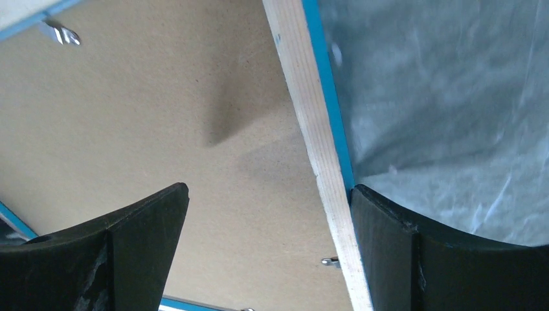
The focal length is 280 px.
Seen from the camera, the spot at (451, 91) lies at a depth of 118 millimeters.
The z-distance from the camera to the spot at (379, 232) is 107 millimeters.
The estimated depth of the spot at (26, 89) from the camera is 205 millimeters.
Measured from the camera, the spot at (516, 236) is 149 millimeters away.
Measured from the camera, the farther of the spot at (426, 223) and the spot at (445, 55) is the spot at (445, 55).
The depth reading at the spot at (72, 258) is 67 millimeters.
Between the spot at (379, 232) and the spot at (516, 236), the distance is 100 millimeters.
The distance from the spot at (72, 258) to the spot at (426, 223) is 99 millimeters.
